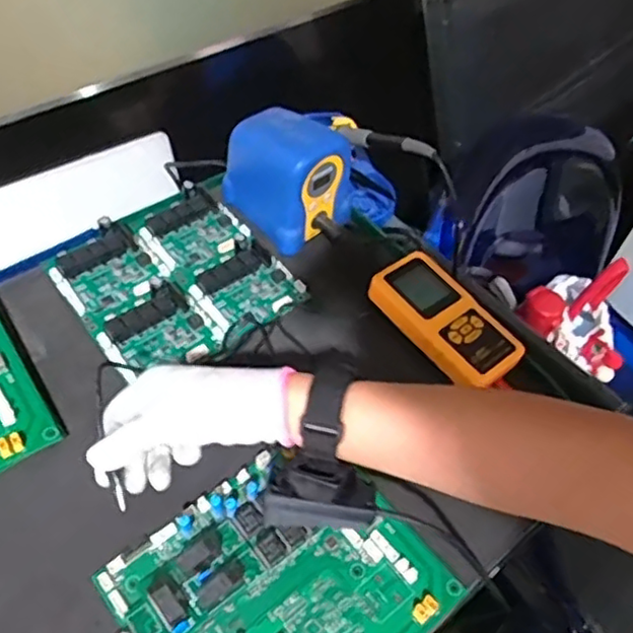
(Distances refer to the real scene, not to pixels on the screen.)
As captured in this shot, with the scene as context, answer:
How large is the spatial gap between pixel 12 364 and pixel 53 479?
10.7cm

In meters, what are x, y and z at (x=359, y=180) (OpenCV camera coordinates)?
(0.047, -0.148, 0.716)

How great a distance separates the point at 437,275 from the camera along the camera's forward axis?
2.045ft

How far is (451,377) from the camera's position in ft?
1.886

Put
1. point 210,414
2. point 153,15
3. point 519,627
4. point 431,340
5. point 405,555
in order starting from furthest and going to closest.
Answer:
point 153,15, point 519,627, point 431,340, point 405,555, point 210,414

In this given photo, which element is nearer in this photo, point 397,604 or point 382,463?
point 382,463

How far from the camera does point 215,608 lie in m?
0.452

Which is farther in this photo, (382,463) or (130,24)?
(130,24)

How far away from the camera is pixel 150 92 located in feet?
4.140

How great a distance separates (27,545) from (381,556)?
251mm

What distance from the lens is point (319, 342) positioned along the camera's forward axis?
23.53 inches

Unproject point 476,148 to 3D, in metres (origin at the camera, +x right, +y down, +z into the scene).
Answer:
(0.265, -0.278, 1.092)

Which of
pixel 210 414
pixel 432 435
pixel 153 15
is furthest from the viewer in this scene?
pixel 153 15

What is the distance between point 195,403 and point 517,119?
76.3cm

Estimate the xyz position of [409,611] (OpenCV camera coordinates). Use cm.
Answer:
(6.5, 20.6, 46.0)

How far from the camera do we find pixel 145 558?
0.470 meters

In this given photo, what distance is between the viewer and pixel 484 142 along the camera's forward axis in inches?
42.10

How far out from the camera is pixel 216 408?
42.1cm

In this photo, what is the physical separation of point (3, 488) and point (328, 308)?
30.9 centimetres

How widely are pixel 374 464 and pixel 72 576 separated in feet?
0.753

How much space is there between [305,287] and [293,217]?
0.220ft

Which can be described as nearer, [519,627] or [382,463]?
[382,463]

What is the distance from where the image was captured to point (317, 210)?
63.3 centimetres
